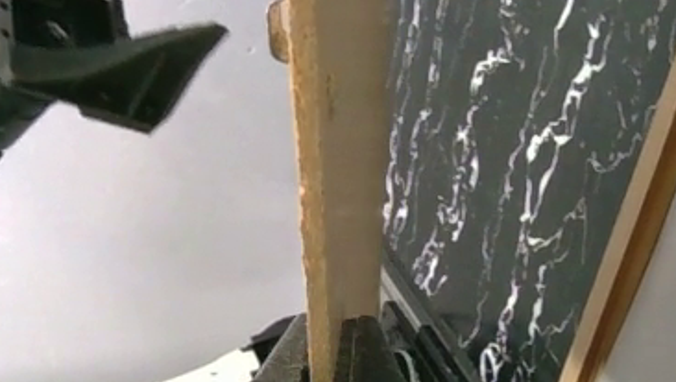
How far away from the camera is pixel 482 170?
0.625m

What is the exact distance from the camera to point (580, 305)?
19.39 inches

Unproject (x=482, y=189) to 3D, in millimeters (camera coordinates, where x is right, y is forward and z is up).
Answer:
(114, 624, 1)

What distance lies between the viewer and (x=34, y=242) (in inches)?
35.52

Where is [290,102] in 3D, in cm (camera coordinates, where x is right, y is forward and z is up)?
(-5.2, 91.4, 9.9)

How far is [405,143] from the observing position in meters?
0.775

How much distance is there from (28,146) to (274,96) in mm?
265

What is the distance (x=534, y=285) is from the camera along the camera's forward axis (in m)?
0.547

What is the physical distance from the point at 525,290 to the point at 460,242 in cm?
10.8

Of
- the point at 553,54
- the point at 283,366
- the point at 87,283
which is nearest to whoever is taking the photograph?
the point at 283,366

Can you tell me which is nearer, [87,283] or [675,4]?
[675,4]

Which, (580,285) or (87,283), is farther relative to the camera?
(87,283)

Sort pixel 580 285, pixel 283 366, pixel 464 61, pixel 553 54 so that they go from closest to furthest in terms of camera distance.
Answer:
pixel 283 366 → pixel 580 285 → pixel 553 54 → pixel 464 61

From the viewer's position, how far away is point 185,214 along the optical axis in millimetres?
936

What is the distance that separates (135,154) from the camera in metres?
0.891

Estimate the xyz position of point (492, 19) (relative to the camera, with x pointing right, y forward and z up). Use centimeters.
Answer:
(12.0, 62.2, 13.2)

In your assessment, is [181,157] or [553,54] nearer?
[553,54]

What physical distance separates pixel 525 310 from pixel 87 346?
0.610 meters

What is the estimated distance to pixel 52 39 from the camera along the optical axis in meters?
0.499

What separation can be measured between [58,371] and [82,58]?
2.070ft

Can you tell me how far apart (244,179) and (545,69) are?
18.50 inches

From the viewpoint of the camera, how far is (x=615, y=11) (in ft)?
1.560

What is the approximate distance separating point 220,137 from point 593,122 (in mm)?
509
